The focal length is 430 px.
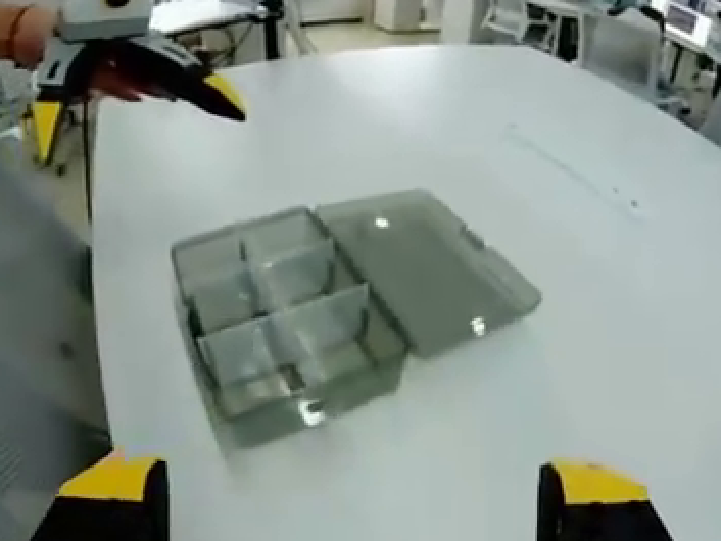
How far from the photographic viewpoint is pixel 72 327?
0.295 m

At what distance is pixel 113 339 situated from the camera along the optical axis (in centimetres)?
29.0

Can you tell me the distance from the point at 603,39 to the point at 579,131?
1495 millimetres

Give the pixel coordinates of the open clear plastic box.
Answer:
(289, 323)

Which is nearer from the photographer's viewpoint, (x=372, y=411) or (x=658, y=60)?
(x=372, y=411)

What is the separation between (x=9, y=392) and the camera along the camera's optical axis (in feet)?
0.627

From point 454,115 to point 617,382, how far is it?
0.479 meters

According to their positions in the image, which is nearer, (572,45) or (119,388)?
(119,388)

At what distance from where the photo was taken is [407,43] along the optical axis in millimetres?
3933

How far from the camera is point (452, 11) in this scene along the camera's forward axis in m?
3.459

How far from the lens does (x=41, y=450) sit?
18.8 centimetres

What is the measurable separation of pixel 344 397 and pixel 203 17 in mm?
896

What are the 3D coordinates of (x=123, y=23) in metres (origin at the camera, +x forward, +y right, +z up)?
(0.233, -0.165, 0.174)

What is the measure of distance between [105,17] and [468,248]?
330 millimetres

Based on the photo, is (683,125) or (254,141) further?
(683,125)

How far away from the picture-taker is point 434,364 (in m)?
0.292

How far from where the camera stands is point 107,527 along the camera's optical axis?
93 millimetres

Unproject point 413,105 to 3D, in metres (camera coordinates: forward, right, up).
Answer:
(0.652, 0.085, 0.264)
